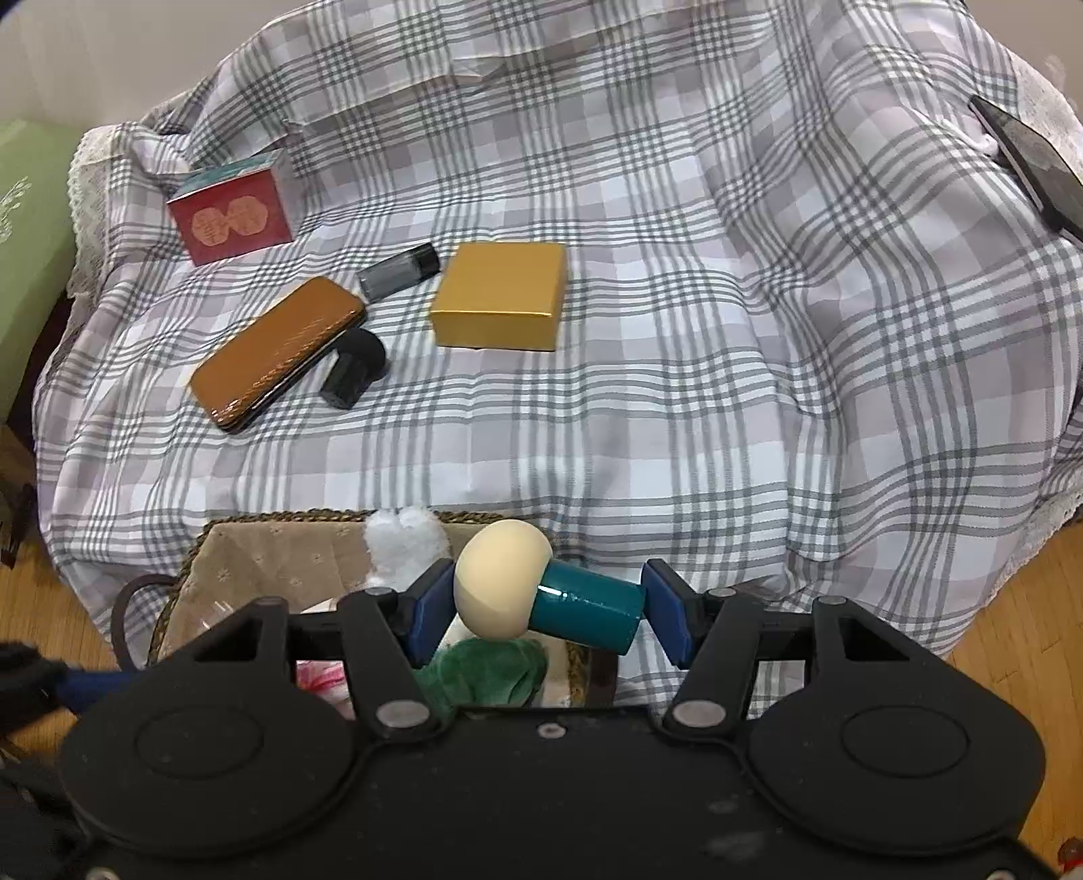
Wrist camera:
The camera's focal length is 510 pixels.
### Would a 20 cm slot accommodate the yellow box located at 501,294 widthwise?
Yes.

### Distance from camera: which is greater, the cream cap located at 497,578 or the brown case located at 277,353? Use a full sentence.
Between the cream cap located at 497,578 and the brown case located at 277,353, the object deeper in the scene is the brown case.

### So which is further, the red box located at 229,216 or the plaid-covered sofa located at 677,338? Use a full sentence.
Checking the red box located at 229,216 against the plaid-covered sofa located at 677,338, the farther from the camera turns out to be the red box.

